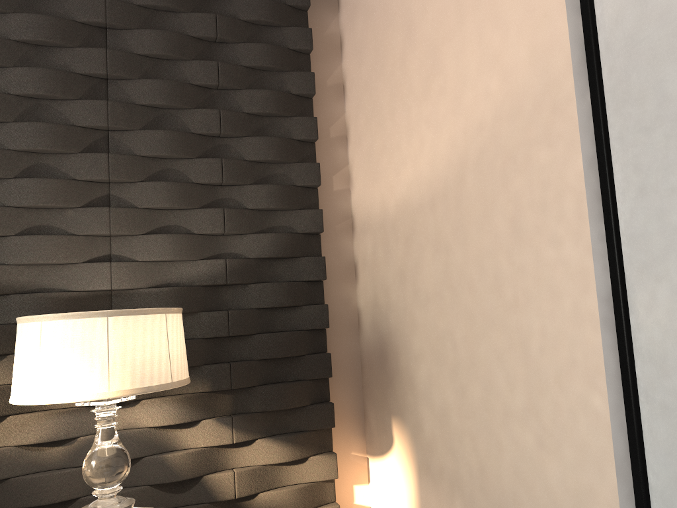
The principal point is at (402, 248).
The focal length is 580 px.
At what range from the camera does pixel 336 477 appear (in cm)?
232

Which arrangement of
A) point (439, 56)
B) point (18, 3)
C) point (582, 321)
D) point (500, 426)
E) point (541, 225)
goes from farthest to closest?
point (18, 3) → point (439, 56) → point (500, 426) → point (541, 225) → point (582, 321)

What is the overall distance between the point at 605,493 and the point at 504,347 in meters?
0.43

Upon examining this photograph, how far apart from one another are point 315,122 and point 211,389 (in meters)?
1.16

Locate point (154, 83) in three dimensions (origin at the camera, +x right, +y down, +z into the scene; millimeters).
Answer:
(-946, -627, 2219)

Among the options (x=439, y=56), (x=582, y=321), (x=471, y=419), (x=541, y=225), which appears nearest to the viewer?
(x=582, y=321)

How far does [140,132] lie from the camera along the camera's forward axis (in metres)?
2.19

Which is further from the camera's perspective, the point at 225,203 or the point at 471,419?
the point at 225,203

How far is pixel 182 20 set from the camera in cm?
232

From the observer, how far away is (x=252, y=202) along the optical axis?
91.9 inches

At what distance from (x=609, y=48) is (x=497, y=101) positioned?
1.15ft

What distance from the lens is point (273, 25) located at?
248 cm

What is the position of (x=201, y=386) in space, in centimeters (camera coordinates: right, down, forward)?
(-75, 52, 217)

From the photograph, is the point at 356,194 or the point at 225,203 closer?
the point at 225,203

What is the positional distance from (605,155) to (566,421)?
59 centimetres

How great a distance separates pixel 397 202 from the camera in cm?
213

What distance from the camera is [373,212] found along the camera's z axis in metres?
2.34

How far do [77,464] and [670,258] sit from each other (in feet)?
6.46

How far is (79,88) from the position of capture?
2125 mm

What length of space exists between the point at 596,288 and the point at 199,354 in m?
1.55

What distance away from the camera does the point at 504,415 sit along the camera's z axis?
5.02 feet

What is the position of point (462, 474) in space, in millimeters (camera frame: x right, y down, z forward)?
(178, 675, 1736)

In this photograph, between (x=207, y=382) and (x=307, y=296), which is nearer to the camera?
(x=207, y=382)
